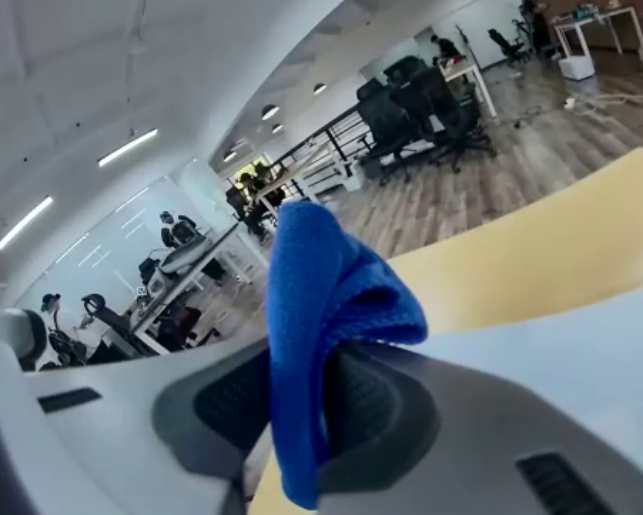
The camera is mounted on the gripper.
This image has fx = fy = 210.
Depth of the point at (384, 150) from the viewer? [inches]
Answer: 83.9
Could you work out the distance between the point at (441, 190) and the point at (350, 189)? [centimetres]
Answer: 153.7
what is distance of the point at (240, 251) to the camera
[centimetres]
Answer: 388.9
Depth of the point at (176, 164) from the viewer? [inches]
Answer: 157.1
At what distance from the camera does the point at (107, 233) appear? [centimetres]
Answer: 318.7
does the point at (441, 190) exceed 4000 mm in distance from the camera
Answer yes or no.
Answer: no
